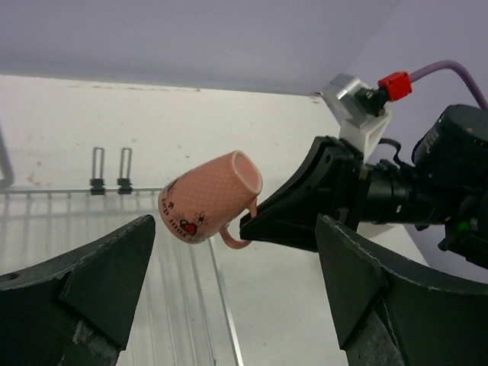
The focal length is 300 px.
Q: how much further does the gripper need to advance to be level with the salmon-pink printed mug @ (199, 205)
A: 8.4 centimeters
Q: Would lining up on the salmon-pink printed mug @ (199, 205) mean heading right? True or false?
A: false
